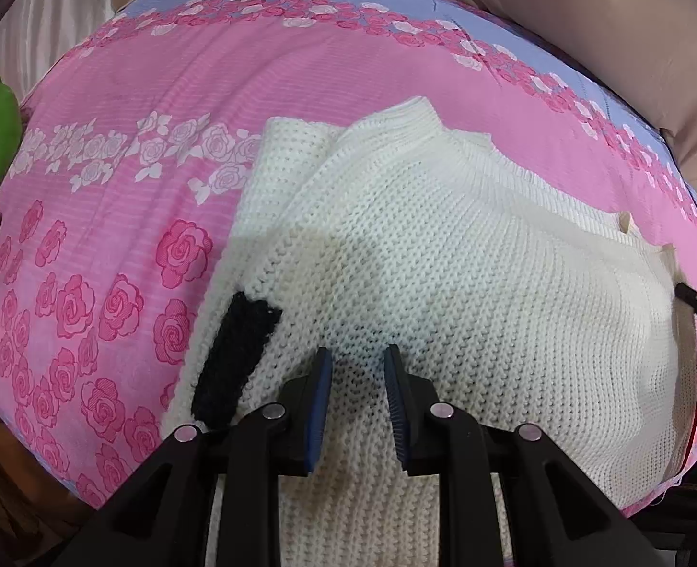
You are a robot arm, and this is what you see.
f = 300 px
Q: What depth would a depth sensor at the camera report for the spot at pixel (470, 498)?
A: It's about 4.5 cm away.
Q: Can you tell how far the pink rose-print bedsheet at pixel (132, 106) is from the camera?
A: I'd say 16.6 cm.
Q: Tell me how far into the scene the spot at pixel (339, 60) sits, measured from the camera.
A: About 20.5 cm.
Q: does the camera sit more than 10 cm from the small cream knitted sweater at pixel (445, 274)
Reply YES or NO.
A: YES
